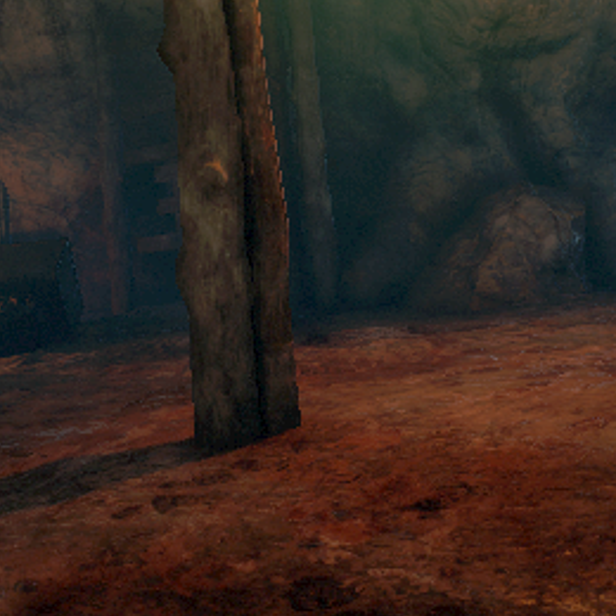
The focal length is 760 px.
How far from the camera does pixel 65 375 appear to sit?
6674mm

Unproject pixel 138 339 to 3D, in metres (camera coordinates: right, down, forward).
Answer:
(-1.77, 0.26, 8.12)

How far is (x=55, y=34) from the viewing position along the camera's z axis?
37.1 feet

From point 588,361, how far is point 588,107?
6.81m

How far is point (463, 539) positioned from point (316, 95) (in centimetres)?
772

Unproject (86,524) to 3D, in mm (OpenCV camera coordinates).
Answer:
(-849, 788, 3126)

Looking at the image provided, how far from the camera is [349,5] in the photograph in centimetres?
999

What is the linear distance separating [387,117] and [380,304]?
10.9 feet

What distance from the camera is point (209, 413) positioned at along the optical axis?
159 inches

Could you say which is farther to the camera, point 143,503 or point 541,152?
point 541,152

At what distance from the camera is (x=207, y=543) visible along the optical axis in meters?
2.83

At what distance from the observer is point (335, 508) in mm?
3043

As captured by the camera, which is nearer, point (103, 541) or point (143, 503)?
point (103, 541)

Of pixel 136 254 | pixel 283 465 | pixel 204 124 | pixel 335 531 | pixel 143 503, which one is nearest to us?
pixel 335 531

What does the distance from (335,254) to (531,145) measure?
317cm

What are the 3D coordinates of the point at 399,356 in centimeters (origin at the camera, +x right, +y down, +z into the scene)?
(69, 31, 597)

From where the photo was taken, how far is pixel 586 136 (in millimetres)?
10316

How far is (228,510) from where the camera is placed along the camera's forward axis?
10.3ft

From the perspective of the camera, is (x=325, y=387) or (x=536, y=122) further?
(x=536, y=122)

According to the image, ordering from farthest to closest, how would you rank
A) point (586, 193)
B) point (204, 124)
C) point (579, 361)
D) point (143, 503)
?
point (586, 193) > point (579, 361) > point (204, 124) > point (143, 503)

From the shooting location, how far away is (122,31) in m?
11.4

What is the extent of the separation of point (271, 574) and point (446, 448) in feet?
4.18

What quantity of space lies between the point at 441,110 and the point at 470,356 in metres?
5.94
